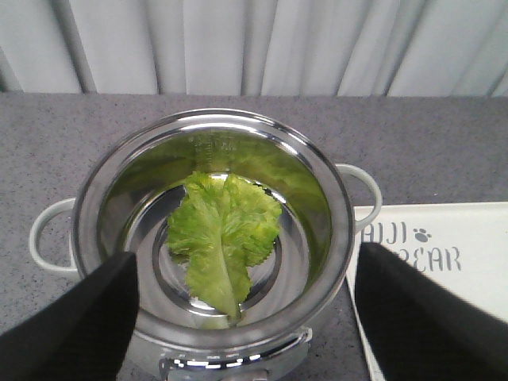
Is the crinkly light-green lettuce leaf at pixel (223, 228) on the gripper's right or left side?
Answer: Left.
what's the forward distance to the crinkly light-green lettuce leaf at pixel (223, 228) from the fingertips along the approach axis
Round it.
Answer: About 9 inches.
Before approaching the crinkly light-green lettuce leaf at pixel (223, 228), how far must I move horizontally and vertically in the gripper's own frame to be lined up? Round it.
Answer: Left 1 inch; down 5 inches.
